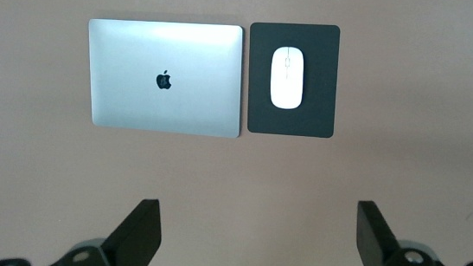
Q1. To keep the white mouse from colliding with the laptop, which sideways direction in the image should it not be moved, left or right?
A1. left

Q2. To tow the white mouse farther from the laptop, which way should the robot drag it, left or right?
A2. right

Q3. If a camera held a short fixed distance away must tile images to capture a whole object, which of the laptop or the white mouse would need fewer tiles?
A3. the white mouse

